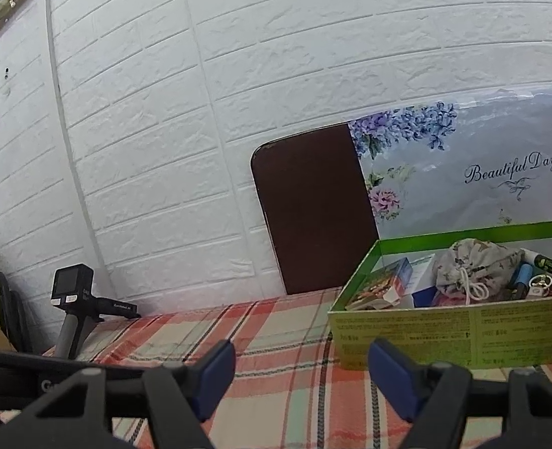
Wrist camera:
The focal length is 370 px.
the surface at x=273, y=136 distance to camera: 0.581 m.
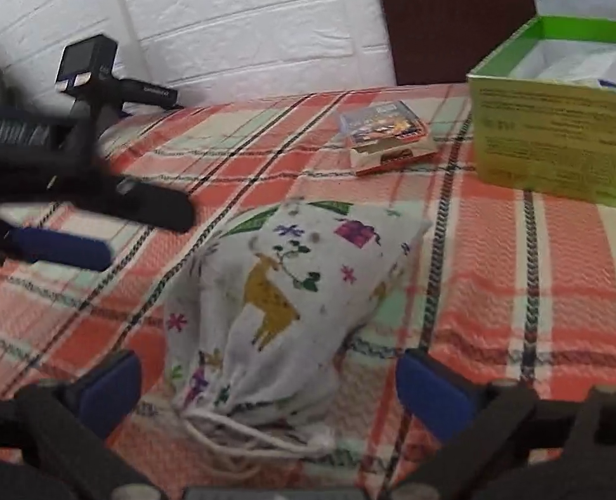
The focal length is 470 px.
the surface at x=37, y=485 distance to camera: 0.051 m.
